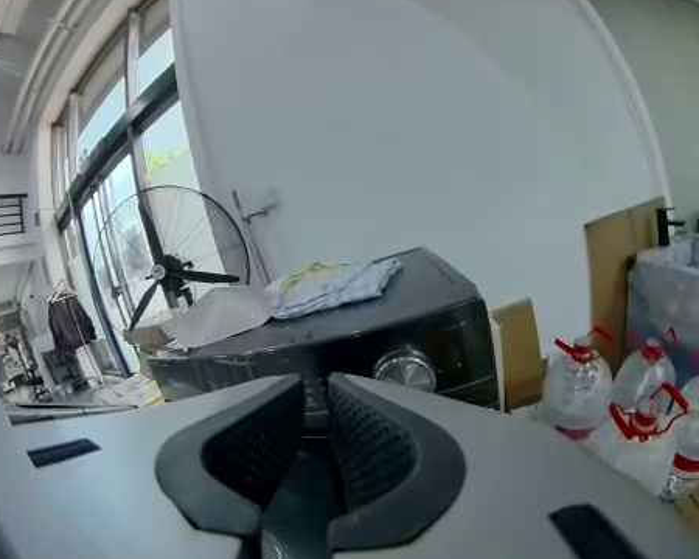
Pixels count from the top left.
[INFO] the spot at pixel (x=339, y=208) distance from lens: 96.0 cm.
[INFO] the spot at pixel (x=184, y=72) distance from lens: 86.4 cm.
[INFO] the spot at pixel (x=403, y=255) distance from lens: 64.9 cm.
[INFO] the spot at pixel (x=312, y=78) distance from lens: 82.0 cm.
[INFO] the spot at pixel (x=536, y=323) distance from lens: 94.9 cm.
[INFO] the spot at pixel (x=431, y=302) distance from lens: 26.9 cm.
